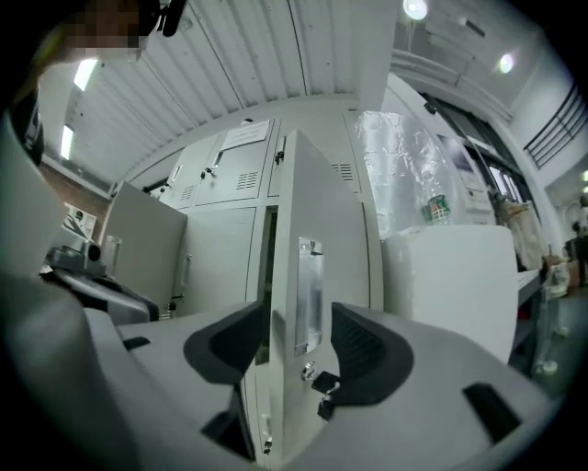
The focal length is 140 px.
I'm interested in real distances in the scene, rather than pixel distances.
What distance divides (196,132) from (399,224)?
2.32 metres

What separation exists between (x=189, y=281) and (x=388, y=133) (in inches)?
36.90

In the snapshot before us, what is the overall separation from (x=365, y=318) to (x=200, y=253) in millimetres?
451

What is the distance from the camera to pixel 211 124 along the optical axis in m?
1.30

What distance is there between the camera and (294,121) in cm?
47.8

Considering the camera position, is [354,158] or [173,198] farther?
[173,198]

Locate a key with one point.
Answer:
[323,382]

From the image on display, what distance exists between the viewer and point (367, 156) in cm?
41.6

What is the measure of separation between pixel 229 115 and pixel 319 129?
5.244ft

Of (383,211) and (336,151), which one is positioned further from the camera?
(336,151)

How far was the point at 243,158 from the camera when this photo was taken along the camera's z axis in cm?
45.7

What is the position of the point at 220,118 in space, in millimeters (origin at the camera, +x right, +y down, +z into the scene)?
(-937, -1448, 1280)

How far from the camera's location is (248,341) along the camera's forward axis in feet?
0.23

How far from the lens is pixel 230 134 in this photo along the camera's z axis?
1.747 feet

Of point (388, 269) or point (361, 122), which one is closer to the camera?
point (388, 269)

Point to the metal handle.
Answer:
[308, 294]

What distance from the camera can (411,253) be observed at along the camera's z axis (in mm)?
239

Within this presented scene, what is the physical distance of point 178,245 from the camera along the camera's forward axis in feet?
1.30

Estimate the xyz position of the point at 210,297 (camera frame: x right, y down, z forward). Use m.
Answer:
(-0.237, 0.170, 0.328)
